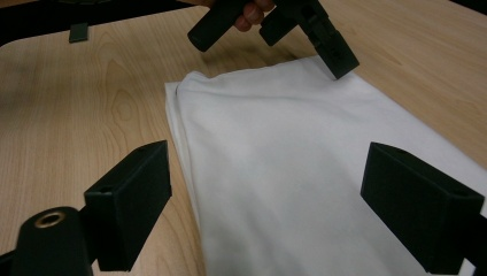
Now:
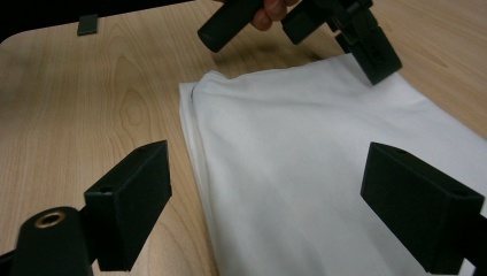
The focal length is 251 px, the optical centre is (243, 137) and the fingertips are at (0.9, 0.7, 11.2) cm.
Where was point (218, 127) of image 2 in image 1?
[200, 119]
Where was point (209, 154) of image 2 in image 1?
[192, 142]
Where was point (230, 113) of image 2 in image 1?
[210, 107]
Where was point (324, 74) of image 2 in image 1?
[292, 72]
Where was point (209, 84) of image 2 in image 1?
[192, 82]
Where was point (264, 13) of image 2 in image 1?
[244, 19]
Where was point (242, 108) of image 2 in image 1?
[221, 103]
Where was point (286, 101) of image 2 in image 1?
[260, 96]
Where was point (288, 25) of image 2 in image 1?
[264, 29]
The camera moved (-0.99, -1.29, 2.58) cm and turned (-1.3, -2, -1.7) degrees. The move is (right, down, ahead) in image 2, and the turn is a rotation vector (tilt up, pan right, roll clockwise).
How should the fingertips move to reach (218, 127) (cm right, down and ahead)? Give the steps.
Match in image 1: (200, 119)
Lens distortion: small
Without the rotation = (200, 119) rotated by (1.3, 2, 1.7) degrees = (210, 112)
Disparity in y = 112 − 127 = -15 px
Pixels from centre = 112 − 137 = -25 px
Depth = (focal length × move down − pixels from centre × move ahead) / disparity = (251 × (-1.29) − (-25) × 2.58) / (-15) = (-323.79 − (-64.5)) / (-15) = -259.29 / (-15) = 17.3 cm
Right of the camera = (x − centre x) × depth / focal length = (218 − 243) × 17.3 / 251 = -1.7 cm
Down from the camera = (y − centre y) × depth / focal length = (127 − 137) × 17.3 / 251 = -0.7 cm
From the fingertips = (right, down, depth) − fingertips = (-1.7, -0.7, 17.3) − (0.9, 0.7, 11.2) = (-2.6, -1.4, 6.1) cm
Between the fingers? no
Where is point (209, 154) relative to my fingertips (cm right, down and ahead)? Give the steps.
Match in image 1: (192, 142)
Lens distortion: small
Without the rotation = (192, 142) rotated by (1.3, 2, 1.7) degrees = (201, 135)
Disparity in y = 135 − 154 = -19 px
Pixels from centre = 135 − 137 = -2 px
Depth = (focal length × move down − pixels from centre × move ahead) / disparity = (251 × (-1.29) − (-2) × 2.58) / (-19) = (-323.79 − (-5.16)) / (-19) = -318.63 / (-19) = 16.8 cm
Right of the camera = (x − centre x) × depth / focal length = (209 − 243) × 16.8 / 251 = -2.3 cm
Down from the camera = (y − centre y) × depth / focal length = (154 − 137) × 16.8 / 251 = 1.1 cm
From the fingertips = (right, down, depth) − fingertips = (-2.3, 1.1, 16.8) − (0.9, 0.7, 11.2) = (-3.2, 0.4, 5.6) cm
Between the fingers? no
